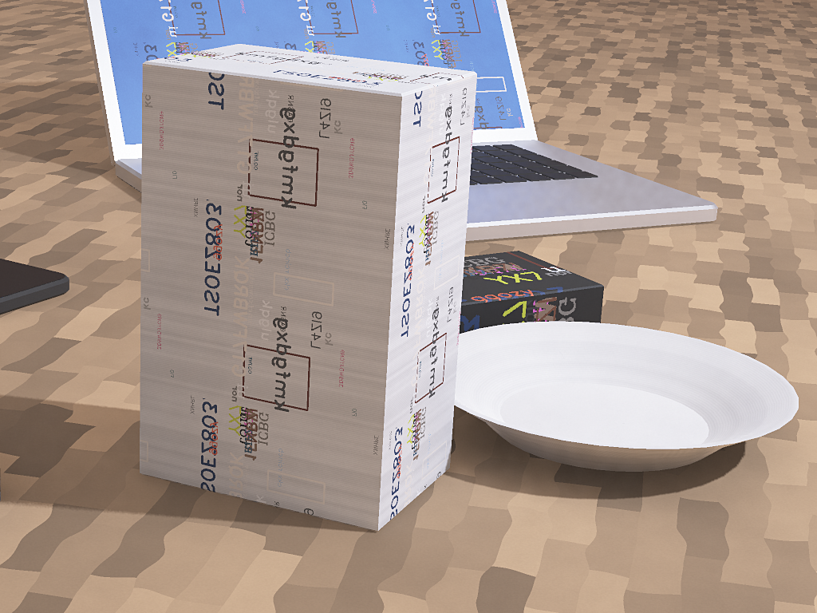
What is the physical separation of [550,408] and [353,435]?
0.14 meters

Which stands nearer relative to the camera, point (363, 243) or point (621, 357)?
point (363, 243)

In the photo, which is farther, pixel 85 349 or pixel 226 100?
pixel 85 349

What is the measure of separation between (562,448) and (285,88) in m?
0.17

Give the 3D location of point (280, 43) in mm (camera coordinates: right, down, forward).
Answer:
(-90, -185, 1096)

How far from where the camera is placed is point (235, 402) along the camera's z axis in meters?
0.53

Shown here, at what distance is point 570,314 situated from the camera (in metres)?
0.73

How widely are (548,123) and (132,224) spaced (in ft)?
1.67

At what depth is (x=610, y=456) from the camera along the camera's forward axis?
0.57 meters

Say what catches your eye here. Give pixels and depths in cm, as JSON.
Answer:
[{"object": "plate", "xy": [616, 393], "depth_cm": 65.9}]

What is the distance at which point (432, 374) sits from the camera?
0.55 m

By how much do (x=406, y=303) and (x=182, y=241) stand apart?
8.0cm

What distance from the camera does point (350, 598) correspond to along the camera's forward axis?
47.8cm

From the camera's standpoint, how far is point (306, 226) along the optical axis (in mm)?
506

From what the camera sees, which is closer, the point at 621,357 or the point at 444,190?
the point at 444,190

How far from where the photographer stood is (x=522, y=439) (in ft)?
1.92

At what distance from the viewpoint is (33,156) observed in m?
1.07

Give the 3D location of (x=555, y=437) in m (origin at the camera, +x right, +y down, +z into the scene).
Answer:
(0.053, 0.047, 0.558)
